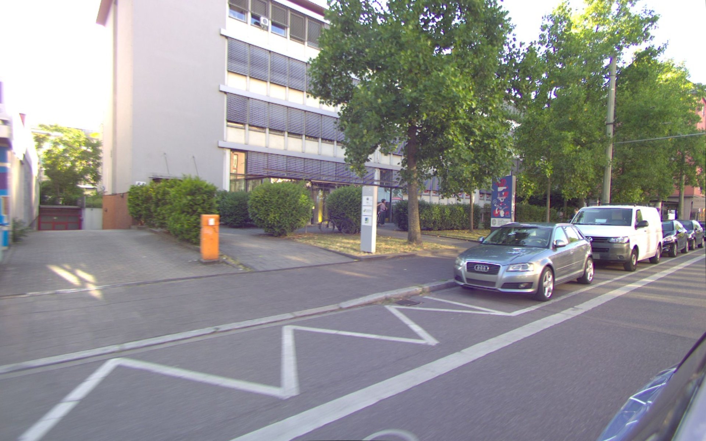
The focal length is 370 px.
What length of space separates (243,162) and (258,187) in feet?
34.4

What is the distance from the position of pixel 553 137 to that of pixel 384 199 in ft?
40.5

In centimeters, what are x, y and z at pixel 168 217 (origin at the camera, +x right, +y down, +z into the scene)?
(-586, 4, 1193)

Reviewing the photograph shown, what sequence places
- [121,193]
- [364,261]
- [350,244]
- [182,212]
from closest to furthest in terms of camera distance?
[364,261]
[182,212]
[350,244]
[121,193]

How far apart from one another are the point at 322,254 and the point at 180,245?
4.74 metres

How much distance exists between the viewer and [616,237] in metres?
10.6

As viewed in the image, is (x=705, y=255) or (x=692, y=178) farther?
(x=692, y=178)

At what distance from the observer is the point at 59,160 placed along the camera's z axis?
41651 millimetres

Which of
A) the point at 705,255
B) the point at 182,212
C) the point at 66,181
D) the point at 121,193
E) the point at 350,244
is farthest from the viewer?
the point at 66,181

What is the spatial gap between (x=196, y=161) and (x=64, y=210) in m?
23.2

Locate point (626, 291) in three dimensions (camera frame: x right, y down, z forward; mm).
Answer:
(5663, 1474, 7437)

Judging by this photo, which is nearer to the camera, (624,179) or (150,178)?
(150,178)

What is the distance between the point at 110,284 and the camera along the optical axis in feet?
21.7

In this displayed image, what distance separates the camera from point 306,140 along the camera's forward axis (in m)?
26.6

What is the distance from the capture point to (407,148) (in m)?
13.7

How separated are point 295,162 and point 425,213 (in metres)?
10.4

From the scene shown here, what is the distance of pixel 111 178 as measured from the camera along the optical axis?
25642 mm

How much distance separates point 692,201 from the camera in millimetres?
42902

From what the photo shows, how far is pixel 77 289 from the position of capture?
626 cm

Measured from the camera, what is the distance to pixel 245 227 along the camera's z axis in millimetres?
17950

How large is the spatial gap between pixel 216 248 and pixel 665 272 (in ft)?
41.1

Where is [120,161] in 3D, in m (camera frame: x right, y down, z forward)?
(-13.83, -3.18, 22.20)

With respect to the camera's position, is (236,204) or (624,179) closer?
(236,204)
